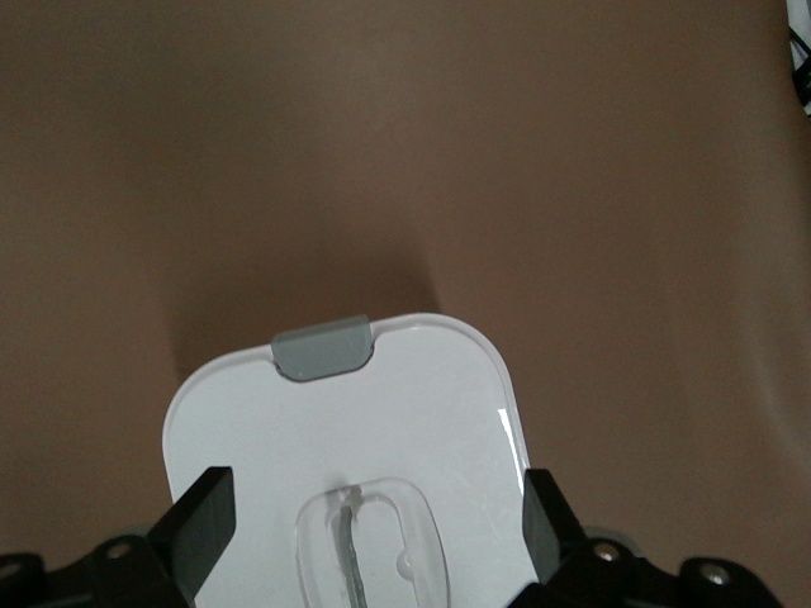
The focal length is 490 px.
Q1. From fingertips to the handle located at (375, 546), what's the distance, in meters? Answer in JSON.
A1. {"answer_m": 0.192}

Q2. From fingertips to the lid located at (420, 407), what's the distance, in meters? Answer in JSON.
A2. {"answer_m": 0.164}

